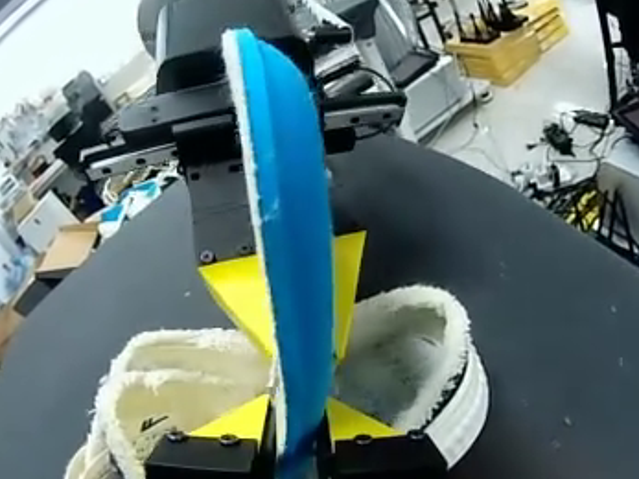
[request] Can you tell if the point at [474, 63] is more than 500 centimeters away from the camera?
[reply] nope
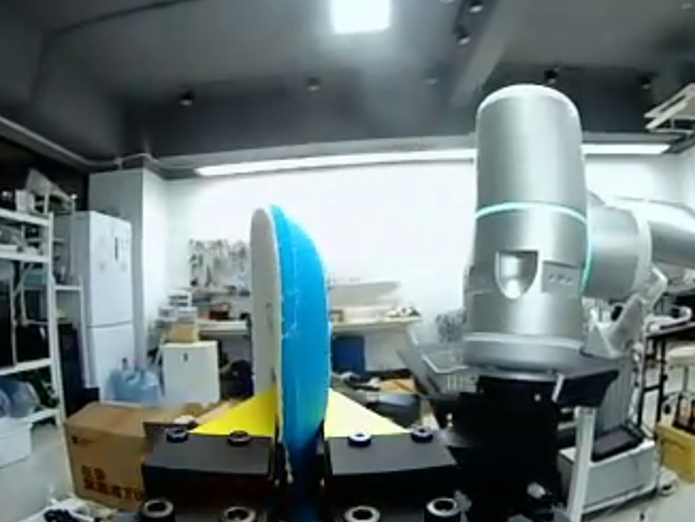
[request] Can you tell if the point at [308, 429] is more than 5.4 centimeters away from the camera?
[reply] yep
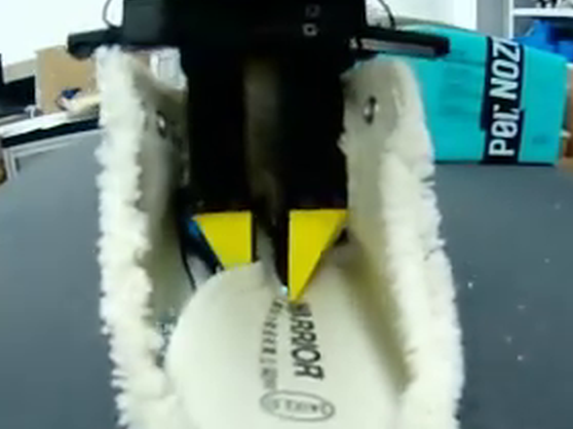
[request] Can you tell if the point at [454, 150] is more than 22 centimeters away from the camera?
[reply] yep
